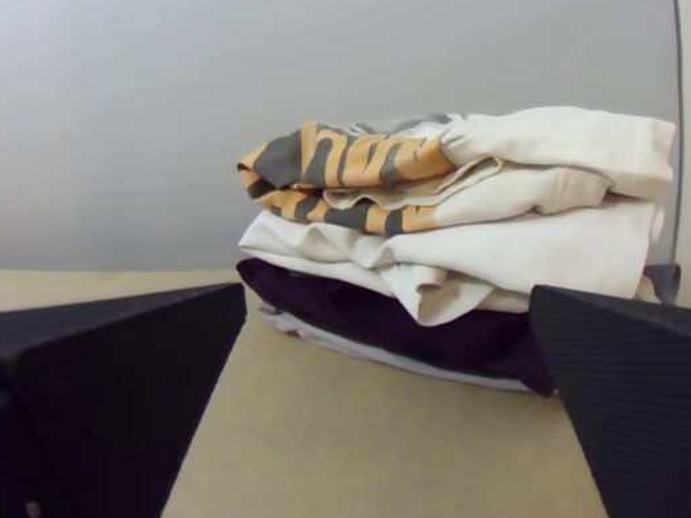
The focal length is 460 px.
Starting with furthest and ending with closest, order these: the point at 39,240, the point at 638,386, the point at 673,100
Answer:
1. the point at 39,240
2. the point at 673,100
3. the point at 638,386

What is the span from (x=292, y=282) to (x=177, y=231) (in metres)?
0.403

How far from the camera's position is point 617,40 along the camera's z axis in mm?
565

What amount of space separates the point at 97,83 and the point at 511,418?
725 millimetres

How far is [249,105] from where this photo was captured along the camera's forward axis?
2.071 feet

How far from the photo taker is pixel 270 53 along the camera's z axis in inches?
23.72

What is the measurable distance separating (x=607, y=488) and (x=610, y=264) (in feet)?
0.637

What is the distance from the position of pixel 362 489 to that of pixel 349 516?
2.1 cm

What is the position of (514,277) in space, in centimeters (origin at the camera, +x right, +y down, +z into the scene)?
(9.7, 1.3, 25.4)

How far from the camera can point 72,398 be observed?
0.056 m

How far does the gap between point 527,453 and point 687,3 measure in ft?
2.430

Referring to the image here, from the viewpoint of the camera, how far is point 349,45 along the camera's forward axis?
59.4cm

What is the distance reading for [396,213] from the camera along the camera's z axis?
31.5 centimetres

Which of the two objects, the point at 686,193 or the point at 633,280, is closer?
the point at 633,280

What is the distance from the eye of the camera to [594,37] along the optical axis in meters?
0.567

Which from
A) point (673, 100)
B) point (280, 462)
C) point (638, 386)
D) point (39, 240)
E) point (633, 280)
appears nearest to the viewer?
point (638, 386)

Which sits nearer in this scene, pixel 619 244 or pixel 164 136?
pixel 619 244

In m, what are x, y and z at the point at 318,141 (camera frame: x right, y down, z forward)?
(-0.021, -0.089, 0.341)

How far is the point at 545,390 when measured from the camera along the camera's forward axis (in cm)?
25.9

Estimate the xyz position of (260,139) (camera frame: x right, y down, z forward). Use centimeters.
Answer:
(-12.7, -17.2, 64.8)

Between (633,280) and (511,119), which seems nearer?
(633,280)

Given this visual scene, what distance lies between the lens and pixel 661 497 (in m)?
0.053

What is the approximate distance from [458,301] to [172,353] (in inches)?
9.23
